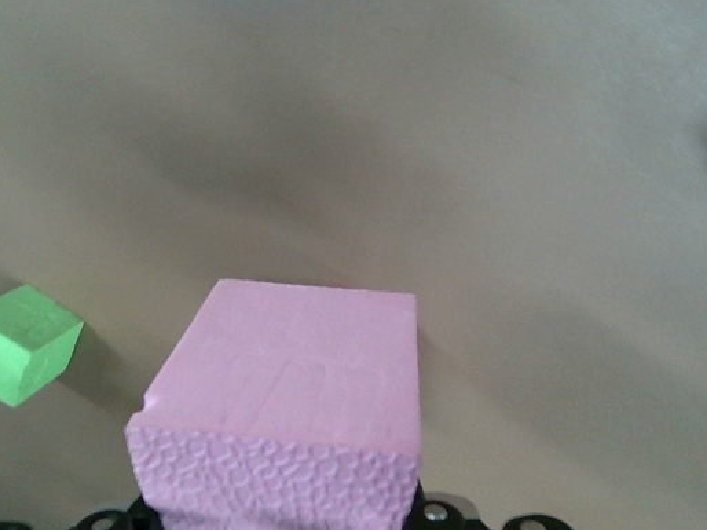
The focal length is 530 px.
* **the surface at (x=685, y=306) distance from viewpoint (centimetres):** 29.0
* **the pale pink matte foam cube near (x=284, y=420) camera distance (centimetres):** 11.6
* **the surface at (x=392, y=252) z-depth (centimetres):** 32.6
